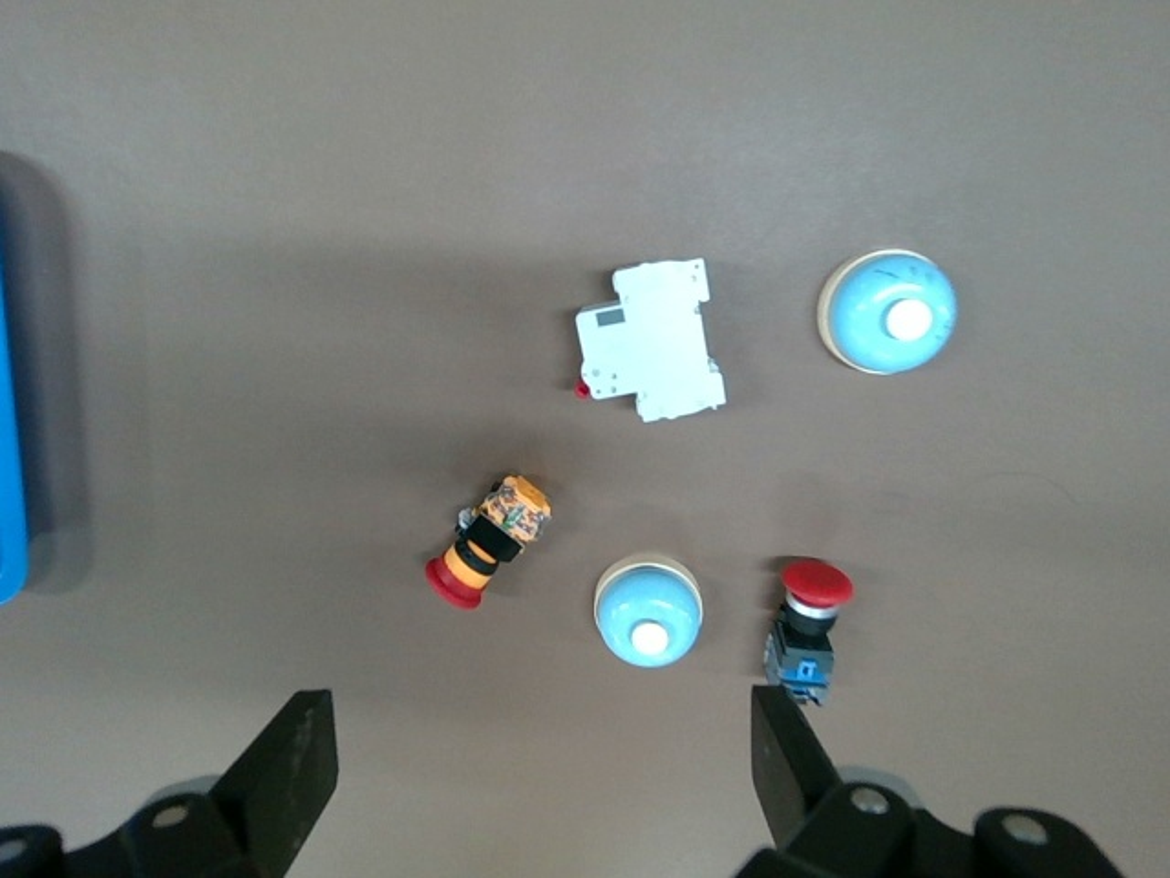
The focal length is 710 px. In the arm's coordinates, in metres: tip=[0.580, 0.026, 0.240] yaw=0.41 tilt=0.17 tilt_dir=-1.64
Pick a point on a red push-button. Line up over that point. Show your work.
Red push-button: pixel (808, 630)
Spot straight below the gripper: (599, 433)
Gap right in the image ~ 0.117 m
Gap up in the image ~ -0.103 m
Image right, in the arm's axes = (cos(yaw), sin(yaw)) = (cos(0.41), sin(0.41)) = (0.917, 0.399)
Image up, in the arm's axes = (-sin(yaw), cos(yaw)) = (-0.399, 0.917)
Move = gap right * image right + gap up * image up = 0.117 * (0.917, 0.399) + (-0.103) * (-0.399, 0.917) = (0.148, -0.048) m
Goal = tip + move = (0.580, 0.026) + (0.148, -0.048) = (0.728, -0.022) m
Length of the move = sqrt(0.148**2 + (-0.048)**2) = 0.156 m
Lined up already (within 0.02 m)? 0.156 >= 0.02, so no
